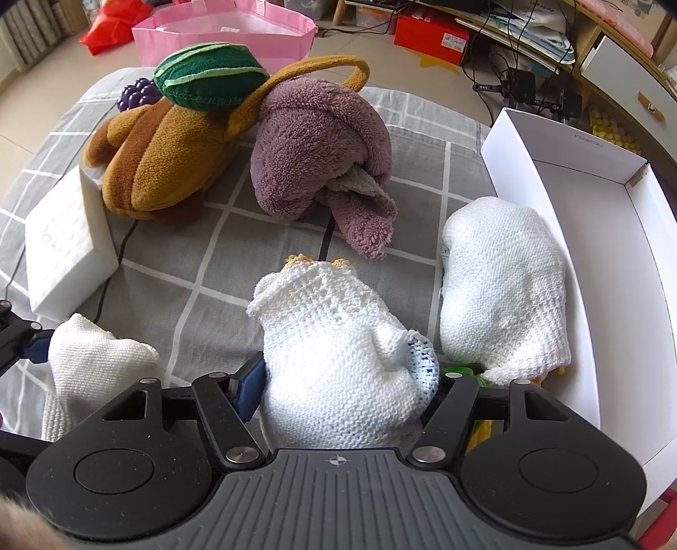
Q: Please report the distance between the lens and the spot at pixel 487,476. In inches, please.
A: 1.9 in
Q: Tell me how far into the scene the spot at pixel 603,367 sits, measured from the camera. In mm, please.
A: 161 mm
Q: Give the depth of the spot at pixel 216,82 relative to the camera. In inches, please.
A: 4.8 in
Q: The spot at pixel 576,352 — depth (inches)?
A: 5.1 in
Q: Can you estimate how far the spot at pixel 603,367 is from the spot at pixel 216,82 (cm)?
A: 29.3 cm
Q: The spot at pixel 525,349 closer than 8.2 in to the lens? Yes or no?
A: yes
